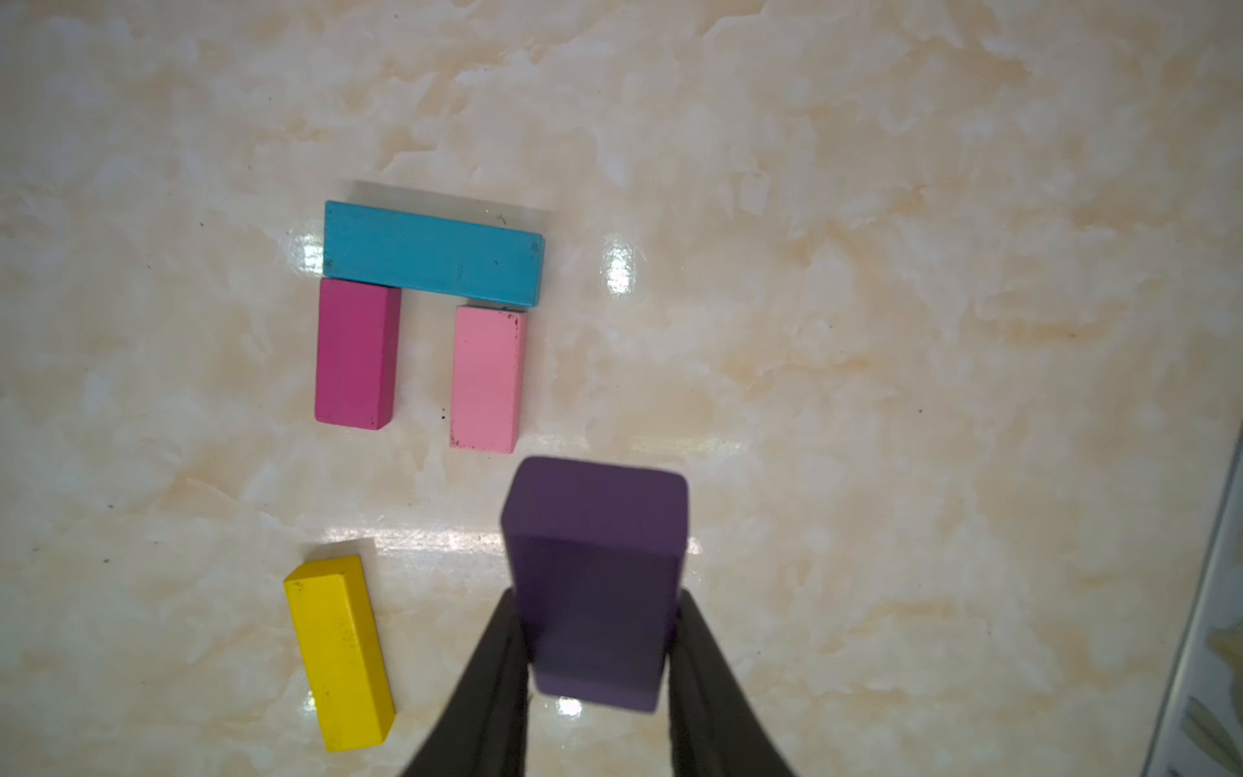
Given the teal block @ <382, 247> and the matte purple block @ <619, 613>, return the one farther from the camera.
the teal block
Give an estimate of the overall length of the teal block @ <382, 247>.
It comes to about 9.1 cm.
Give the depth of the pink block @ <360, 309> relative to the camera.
The depth is 18.6 cm.
